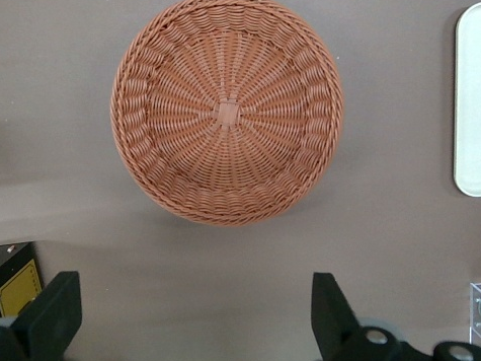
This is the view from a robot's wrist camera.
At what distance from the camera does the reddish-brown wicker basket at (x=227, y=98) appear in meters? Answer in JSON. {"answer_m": 0.534}
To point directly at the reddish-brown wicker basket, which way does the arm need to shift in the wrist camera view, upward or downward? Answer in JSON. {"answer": "up"}
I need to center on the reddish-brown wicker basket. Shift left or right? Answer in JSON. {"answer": "right"}
